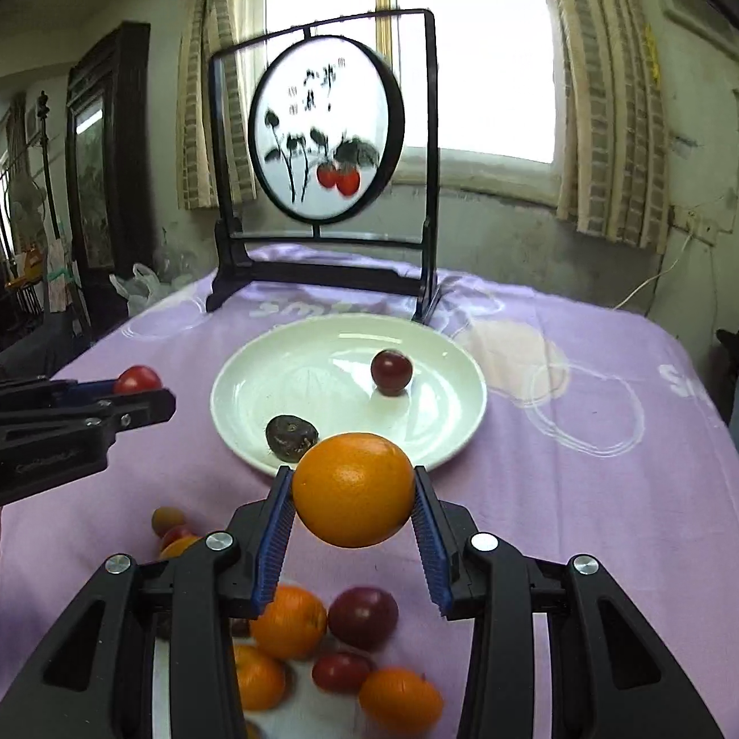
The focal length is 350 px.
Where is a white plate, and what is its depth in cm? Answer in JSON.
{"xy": [308, 368], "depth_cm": 38.4}
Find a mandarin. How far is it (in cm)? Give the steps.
Pixel: (352, 486)
Opposite edges: (291, 490), (414, 490)
Span in the image = 414 - 291 = 123 px
Physical span ≈ 3.7 cm
Depth = focal length * physical span / span in the image = 350 * 3.7 / 123 = 10.5 cm
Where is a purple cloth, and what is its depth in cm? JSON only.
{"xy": [605, 452], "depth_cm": 26.3}
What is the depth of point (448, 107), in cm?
78.7
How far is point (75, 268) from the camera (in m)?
1.336
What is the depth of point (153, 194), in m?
1.260
